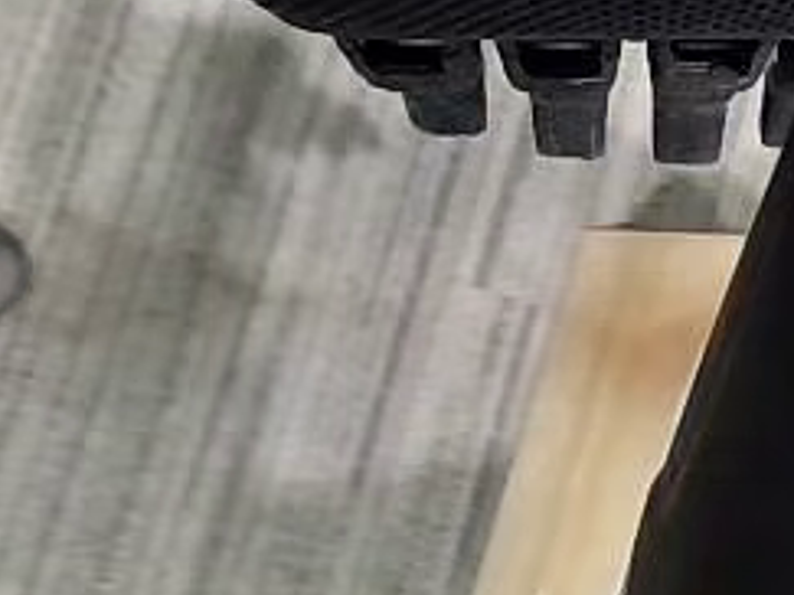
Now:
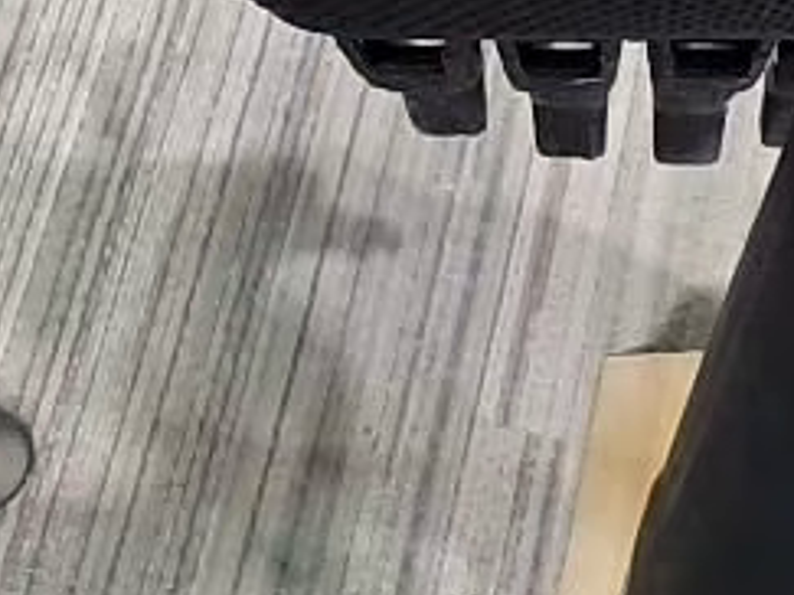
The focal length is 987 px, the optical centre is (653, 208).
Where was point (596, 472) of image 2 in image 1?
[566, 337]
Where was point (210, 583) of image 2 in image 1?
[192, 407]
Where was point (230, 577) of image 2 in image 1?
[210, 403]
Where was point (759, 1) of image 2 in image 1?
on the gripper
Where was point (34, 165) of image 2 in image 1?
out of view
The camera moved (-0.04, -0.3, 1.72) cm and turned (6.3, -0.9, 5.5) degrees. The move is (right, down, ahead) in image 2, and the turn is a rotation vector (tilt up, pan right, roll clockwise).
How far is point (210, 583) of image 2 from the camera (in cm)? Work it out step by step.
In image 1: (192, 407)
Lens distortion: small
Corrected for the turn = (192, 407) rotated by (-6.3, 0.9, -5.5) degrees = (224, 565)
Parallax in y = 565 - 583 = -18 px
Pixels from centre = 565 - 208 = 357 px
Depth = (focal length * move down - pixels from centre * move ahead) / parallax = (987 * (-0.3) - 357 * 1.72) / (-18) = (-296.1 - 614.04) / (-18) = -910.14 / (-18) = 50.6 cm
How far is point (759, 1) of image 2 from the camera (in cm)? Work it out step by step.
In image 1: it moves with the camera, so can't triangulate
Depth ~ 9.7 cm
